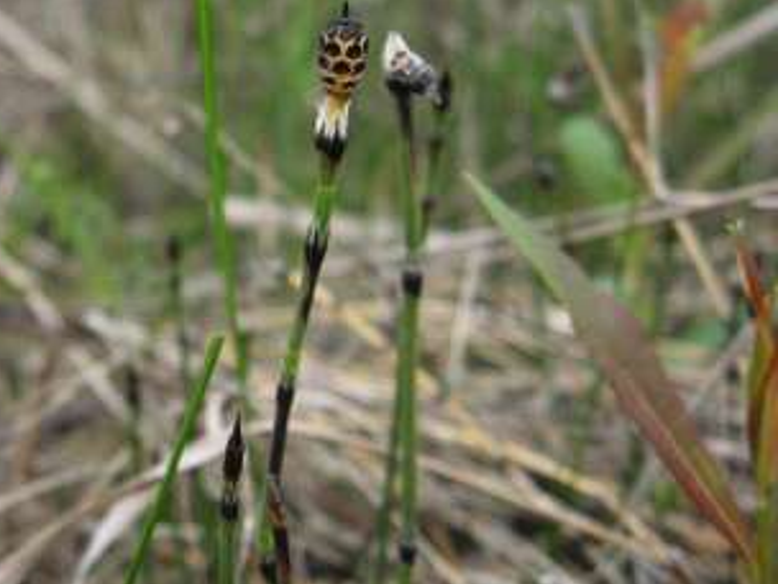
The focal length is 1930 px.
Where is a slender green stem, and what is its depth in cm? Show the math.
Pixel: (303, 311)
Opposite edges: (272, 477), (331, 160)
Span in the image = √((331 − 272)² + (477 − 160)²) = 322 px
Physical span ≈ 3.2 cm
Distance from the camera = focal length × physical span ÷ span in the image = 1930 × 3.2 ÷ 322 = 19.2 cm
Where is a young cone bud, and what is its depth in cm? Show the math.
Pixel: (339, 80)
Opposite edges: (328, 154), (346, 3)
Span in the image = √((346 − 328)² + (154 − 3)²) = 152 px
Physical span ≈ 1.4 cm
Distance from the camera = focal length × physical span ÷ span in the image = 1930 × 1.4 ÷ 152 = 17.8 cm
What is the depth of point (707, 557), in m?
0.289
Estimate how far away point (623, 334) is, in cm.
22.5
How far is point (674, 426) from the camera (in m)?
0.226
